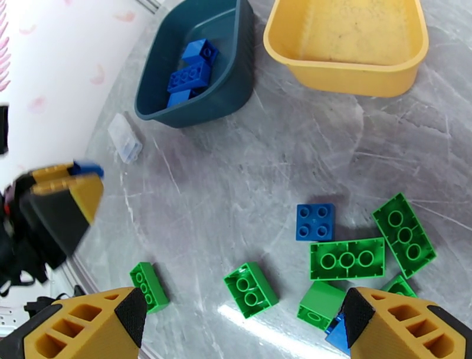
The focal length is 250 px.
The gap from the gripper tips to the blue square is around 0.125 metres.
